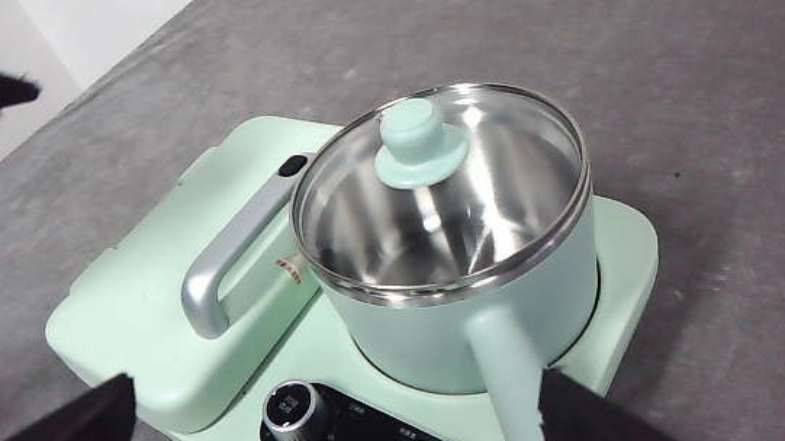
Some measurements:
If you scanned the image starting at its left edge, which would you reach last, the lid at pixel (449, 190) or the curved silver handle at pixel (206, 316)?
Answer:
the lid
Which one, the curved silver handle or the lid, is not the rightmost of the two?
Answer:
the curved silver handle
